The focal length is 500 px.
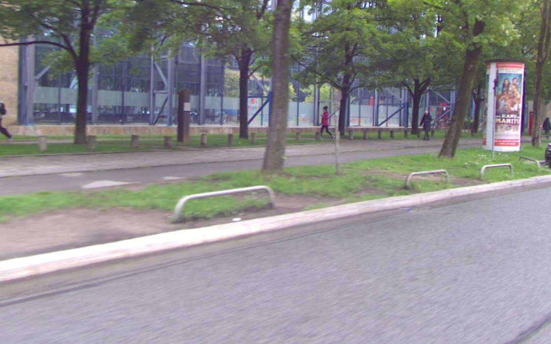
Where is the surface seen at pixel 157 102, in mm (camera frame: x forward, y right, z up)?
(29808, -7132, 4054)

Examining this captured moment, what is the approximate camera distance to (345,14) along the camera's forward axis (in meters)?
20.9

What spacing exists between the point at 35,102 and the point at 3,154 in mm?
15795

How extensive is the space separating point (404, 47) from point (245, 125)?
7966mm

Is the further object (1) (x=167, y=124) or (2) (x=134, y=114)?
(2) (x=134, y=114)

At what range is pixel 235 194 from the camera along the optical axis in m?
8.81

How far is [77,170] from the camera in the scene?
1055 cm

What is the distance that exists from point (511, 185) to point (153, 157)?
29.3ft

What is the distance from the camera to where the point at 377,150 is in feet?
64.8

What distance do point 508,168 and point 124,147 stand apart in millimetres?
11215

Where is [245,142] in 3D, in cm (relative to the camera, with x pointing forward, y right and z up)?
(1944, -119, 109)

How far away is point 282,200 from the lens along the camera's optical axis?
8.70 metres

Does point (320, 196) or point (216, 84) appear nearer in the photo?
point (320, 196)

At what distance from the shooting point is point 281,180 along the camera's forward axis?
992cm

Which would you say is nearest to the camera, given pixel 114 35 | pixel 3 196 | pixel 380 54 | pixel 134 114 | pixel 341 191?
pixel 3 196

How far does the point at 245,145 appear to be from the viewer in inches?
750

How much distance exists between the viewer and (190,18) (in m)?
16.0

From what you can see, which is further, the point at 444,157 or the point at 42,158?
the point at 444,157

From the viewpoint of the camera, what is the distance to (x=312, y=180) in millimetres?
10268

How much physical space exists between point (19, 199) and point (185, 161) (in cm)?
600

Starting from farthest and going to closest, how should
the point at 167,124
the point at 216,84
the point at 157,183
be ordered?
the point at 216,84, the point at 167,124, the point at 157,183

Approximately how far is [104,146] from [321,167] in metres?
6.75

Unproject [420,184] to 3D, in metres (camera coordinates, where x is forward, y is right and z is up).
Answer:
(11.07, 3.02, -0.24)
